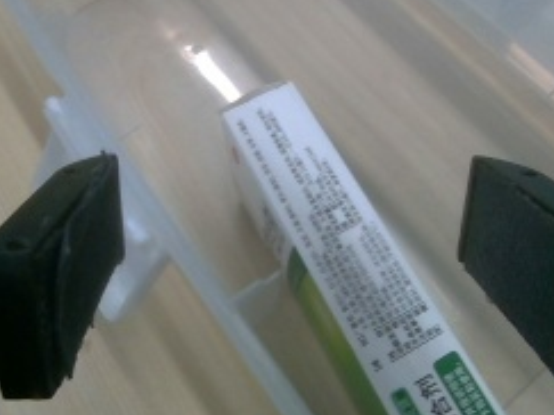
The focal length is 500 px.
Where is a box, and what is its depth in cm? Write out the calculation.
Pixel: (322, 220)
Edge pixels: (304, 302), (395, 246)
Span in the image = √((395 − 304)² + (302 − 246)²) = 107 px
Physical span ≈ 3.3 cm
Distance = focal length × physical span ÷ span in the image = 500 × 3.3 ÷ 107 = 15.4 cm
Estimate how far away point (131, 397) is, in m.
0.217
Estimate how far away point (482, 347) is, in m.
0.219
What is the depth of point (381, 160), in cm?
25.6
